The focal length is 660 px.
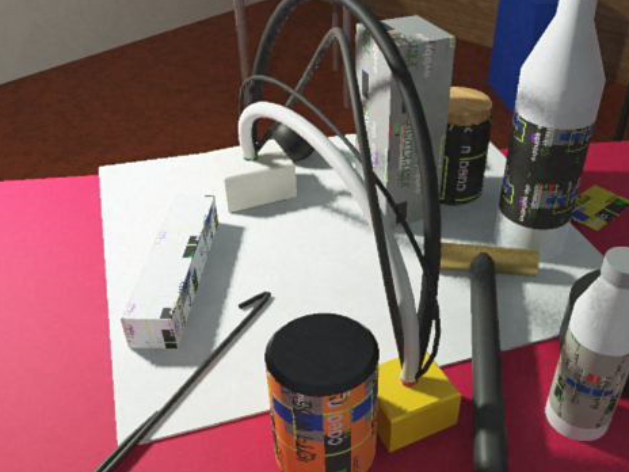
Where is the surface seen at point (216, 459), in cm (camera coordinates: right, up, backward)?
(-7.2, -16.4, -49.2)

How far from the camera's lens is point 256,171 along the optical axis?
0.734 m

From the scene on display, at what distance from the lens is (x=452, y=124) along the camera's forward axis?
0.694 m

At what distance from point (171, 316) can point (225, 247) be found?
0.482ft

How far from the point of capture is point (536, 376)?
540mm

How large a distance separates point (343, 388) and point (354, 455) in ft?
0.232

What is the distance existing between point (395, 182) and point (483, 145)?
11.3cm

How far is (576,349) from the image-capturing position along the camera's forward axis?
17.52 inches

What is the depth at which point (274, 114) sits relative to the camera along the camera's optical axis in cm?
57.7

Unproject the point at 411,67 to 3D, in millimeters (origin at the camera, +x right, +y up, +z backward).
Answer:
(90, 157, -616)

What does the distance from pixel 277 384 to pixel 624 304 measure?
0.759ft

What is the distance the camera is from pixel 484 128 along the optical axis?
69.7cm

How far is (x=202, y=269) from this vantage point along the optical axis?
2.186 feet

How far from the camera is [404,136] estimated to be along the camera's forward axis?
2.152ft
